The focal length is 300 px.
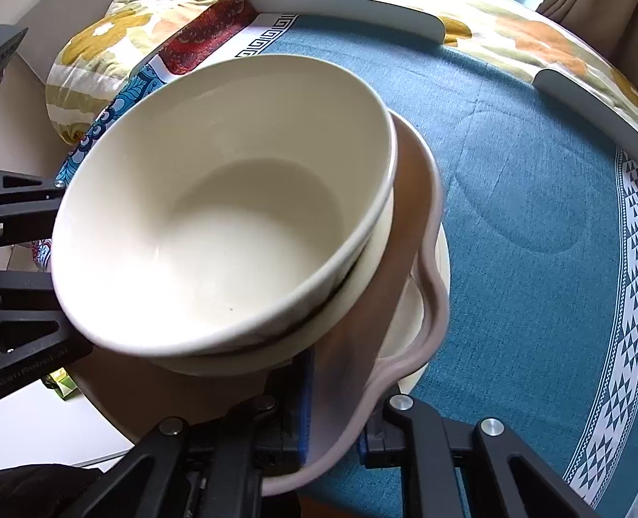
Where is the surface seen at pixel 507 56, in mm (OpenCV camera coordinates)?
(418, -463, 461)

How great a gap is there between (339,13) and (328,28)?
0.089 feet

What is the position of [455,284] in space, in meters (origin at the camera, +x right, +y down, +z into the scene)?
(0.079, 0.015, 0.162)

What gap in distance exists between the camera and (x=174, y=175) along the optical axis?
11.9 centimetres

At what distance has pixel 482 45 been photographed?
481 millimetres

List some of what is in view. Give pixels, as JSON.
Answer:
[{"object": "cream plate", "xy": [440, 256]}]

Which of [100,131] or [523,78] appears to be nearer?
[100,131]

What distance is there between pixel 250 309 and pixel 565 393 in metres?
0.196

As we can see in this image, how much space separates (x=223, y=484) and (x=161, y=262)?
93 millimetres

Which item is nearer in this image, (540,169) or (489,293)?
(489,293)

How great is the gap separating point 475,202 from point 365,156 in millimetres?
120

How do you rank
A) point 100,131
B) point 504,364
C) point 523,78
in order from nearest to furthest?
point 504,364 < point 100,131 < point 523,78

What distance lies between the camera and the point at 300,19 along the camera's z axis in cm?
26.8

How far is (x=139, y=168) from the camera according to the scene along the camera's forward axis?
105 millimetres

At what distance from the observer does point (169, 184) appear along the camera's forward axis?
11.9 cm

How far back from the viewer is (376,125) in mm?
86

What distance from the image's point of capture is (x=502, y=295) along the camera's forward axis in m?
0.156

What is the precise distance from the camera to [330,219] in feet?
0.374
